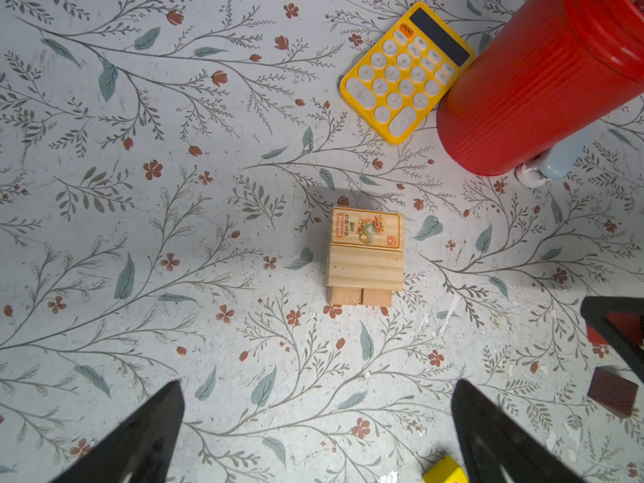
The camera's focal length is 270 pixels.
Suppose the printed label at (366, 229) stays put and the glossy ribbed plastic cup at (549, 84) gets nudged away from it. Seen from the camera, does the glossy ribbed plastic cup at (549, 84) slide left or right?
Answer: right
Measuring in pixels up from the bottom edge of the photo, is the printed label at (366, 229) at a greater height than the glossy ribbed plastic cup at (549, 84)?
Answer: no
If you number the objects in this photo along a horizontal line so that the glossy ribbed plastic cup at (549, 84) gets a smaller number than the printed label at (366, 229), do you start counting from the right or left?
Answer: right
